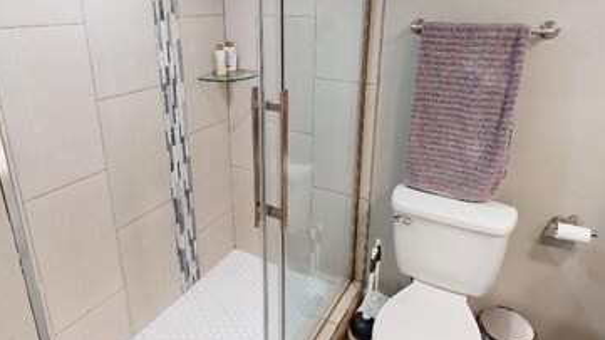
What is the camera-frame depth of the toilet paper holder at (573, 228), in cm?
143.2
